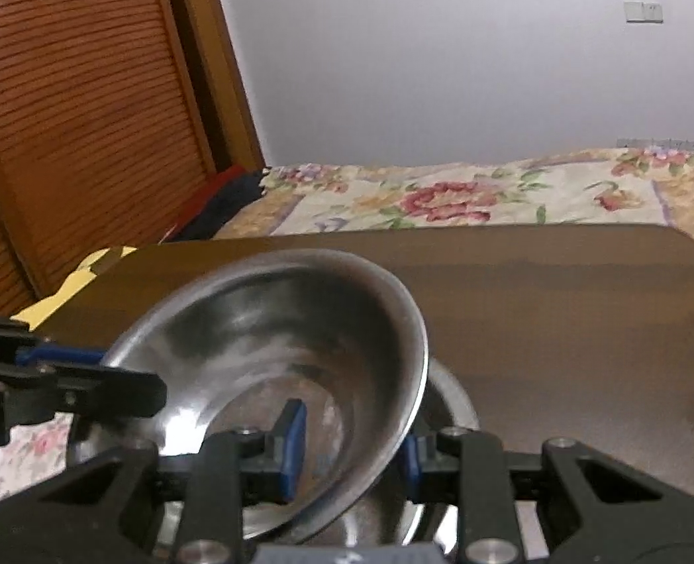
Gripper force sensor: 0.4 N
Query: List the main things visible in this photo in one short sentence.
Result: Two metal bowls, a brown table, floral bedding, a slatted wooden door, a pale wall and black gripper parts are visible.
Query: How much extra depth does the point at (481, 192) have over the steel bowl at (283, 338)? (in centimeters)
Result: approximately 106.7 cm
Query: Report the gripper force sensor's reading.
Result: 0.4 N
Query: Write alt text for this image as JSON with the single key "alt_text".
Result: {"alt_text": "A robot gripper with black and blue fingers at a tilted metal bowl, with floral bedding in the background."}
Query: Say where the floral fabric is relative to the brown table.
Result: Behind the table
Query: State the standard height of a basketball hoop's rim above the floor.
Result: A standard basketball rim is 10 feet, or about 3.05 metres, above the floor.
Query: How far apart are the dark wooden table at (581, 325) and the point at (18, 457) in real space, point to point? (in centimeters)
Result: approximately 40.4 cm
